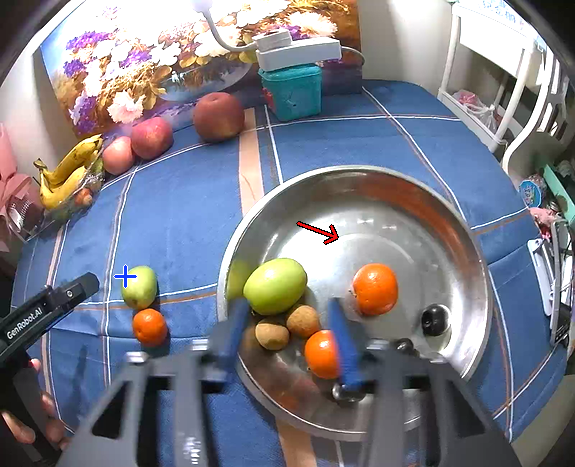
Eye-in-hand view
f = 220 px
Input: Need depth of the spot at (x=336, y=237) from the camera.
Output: 8.0 inches
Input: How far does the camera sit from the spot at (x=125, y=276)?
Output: 6.8 inches
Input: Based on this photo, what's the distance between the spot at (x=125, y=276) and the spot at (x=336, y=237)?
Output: 8.2 inches
